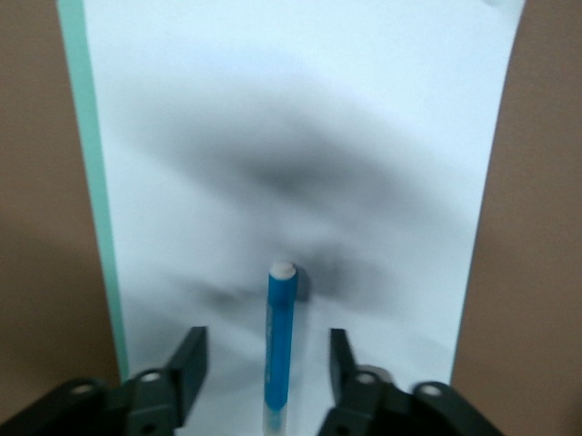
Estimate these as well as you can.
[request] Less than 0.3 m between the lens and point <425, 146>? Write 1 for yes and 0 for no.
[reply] 1
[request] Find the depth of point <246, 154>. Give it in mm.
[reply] around 192 mm
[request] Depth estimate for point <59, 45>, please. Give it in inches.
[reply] around 7.2 in
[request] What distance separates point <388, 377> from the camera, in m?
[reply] around 0.227 m
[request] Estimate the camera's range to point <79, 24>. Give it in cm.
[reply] around 17.8 cm
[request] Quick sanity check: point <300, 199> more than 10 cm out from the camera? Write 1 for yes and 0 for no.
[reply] 1
